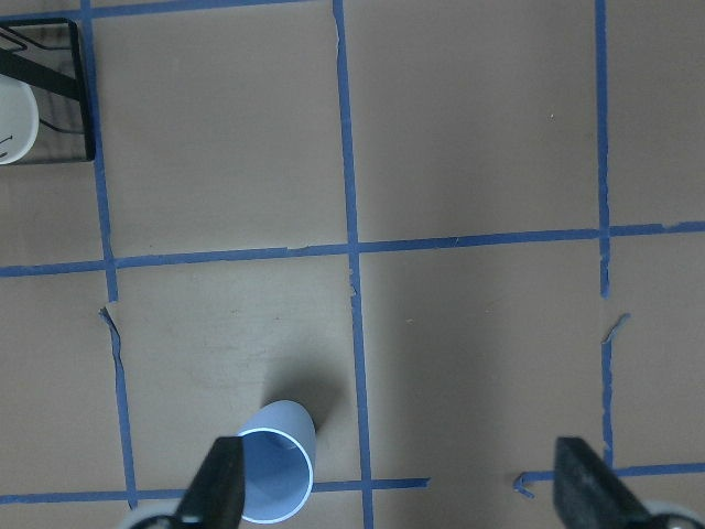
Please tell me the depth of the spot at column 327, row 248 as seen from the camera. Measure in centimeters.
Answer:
49.2 cm
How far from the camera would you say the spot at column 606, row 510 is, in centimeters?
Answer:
11.5 cm
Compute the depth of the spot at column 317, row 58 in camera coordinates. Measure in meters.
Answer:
0.477 m
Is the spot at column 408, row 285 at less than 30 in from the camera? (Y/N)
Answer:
Y
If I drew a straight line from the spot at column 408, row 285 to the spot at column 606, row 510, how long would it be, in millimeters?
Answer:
380 mm
